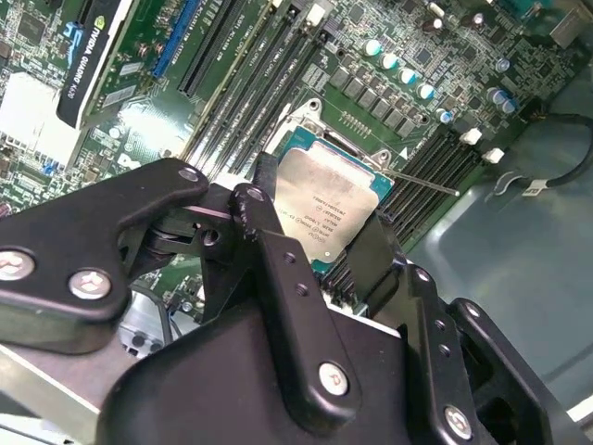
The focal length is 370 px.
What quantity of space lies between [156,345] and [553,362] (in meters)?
0.30

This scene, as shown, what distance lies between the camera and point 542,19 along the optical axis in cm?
19.9

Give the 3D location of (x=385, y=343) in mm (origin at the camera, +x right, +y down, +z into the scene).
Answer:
(22, 29, 87)

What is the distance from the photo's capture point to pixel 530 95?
0.740ft

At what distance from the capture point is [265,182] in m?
0.12

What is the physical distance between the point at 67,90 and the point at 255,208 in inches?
4.37

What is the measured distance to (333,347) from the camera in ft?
0.22

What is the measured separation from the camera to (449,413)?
6.7cm

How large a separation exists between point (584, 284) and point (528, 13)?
151 millimetres

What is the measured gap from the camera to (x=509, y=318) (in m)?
0.18

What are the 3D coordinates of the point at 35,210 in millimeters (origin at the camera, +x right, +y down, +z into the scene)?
(-48, -2, 67)

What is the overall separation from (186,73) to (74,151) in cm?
8.7

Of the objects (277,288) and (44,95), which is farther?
(44,95)

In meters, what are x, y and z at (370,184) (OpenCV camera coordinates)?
(0.030, -0.014, 0.144)

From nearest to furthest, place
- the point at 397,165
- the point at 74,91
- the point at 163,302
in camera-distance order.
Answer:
the point at 74,91
the point at 397,165
the point at 163,302

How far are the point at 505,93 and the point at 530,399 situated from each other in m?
0.19

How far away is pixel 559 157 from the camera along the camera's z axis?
7.94 inches

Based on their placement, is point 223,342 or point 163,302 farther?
point 163,302

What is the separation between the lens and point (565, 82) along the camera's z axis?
8.76 inches

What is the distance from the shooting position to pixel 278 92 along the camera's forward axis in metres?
0.22

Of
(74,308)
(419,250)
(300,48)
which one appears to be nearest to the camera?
(74,308)

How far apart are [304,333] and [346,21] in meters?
0.19

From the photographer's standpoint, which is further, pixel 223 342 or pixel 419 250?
pixel 419 250
